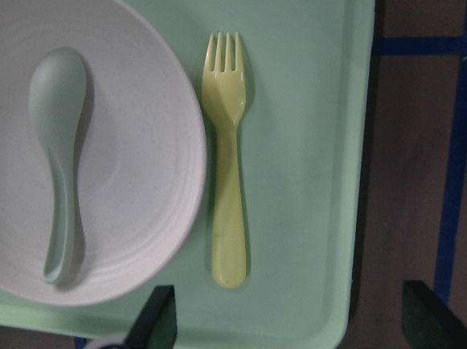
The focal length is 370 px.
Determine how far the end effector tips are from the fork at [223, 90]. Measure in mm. Something like 114 millimetres.
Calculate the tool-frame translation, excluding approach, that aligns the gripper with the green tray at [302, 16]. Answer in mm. You'd move 12 millimetres to the right and 132 millimetres up.
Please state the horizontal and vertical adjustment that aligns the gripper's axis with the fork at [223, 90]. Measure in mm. The in-plane displacement from the gripper axis to the fork at [223, 90] amounts to 32 millimetres to the left and 90 millimetres up.
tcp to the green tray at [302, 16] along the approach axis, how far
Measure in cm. 6.4 centimetres or so.
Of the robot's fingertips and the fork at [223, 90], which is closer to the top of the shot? The fork at [223, 90] is closer to the top edge than the robot's fingertips.
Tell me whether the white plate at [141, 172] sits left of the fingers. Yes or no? yes
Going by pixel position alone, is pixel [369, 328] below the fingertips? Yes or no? Yes.
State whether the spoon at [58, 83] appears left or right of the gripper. Pretty sure it's left.
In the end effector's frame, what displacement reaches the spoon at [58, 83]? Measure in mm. In the end effector's own frame, reaching the spoon at [58, 83] takes a move of 130 millimetres to the left, 95 millimetres up and 67 millimetres forward.
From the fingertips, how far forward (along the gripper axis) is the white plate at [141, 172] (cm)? About 7.6 centimetres, forward only.
